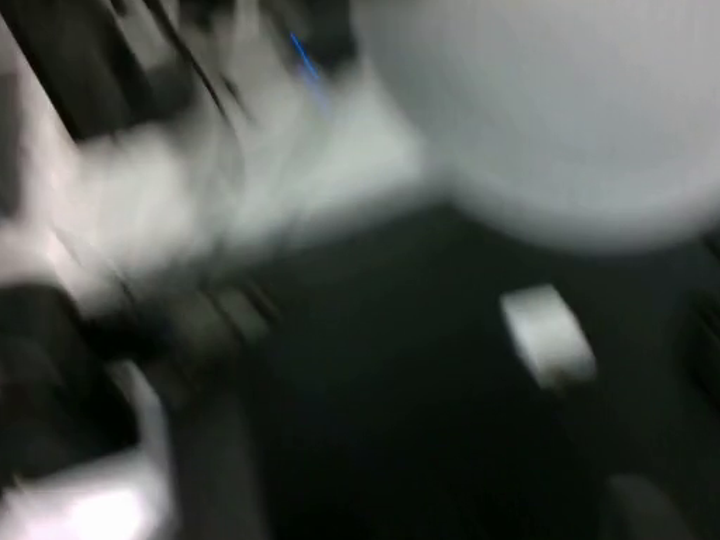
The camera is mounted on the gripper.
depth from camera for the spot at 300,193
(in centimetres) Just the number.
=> 81.8
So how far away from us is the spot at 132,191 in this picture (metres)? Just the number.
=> 0.769
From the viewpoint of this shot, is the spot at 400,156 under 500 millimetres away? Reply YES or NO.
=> NO.
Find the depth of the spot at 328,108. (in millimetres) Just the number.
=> 811
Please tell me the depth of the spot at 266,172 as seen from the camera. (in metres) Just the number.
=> 0.809
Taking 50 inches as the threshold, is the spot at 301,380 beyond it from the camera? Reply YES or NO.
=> NO.
